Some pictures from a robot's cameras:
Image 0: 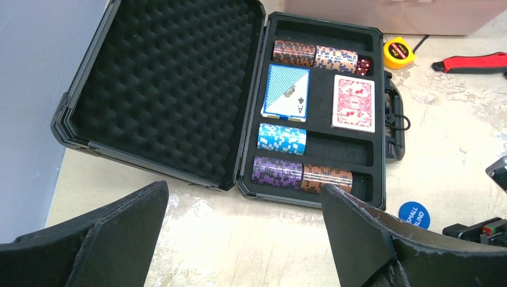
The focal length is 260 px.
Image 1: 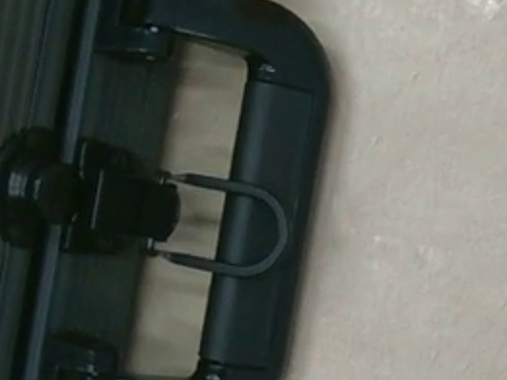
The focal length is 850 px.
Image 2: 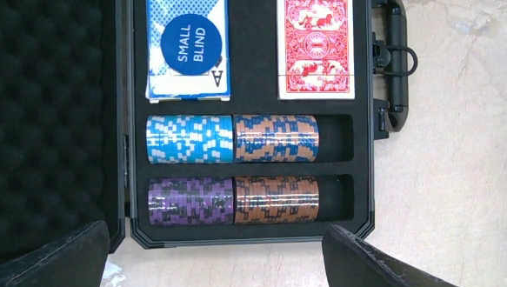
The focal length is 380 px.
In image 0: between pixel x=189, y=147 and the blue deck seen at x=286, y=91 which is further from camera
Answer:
The blue deck seen at x=286, y=91
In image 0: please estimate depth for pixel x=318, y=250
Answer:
385 mm
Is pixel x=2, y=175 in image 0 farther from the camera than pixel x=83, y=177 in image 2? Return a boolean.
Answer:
True
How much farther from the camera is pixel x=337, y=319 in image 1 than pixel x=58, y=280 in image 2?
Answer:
175 mm
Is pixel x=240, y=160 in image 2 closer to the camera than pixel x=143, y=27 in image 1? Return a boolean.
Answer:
False
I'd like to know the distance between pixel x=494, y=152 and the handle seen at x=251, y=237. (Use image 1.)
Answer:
80 mm
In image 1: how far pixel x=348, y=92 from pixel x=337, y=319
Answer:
75 mm
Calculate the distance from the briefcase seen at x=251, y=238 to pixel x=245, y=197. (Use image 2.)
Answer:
39 mm
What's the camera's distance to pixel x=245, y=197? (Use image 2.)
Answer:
299 mm
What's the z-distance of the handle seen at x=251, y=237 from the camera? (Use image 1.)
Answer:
267 mm
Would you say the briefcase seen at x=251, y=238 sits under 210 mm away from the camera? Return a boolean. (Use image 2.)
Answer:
False
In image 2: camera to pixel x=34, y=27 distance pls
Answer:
268 mm
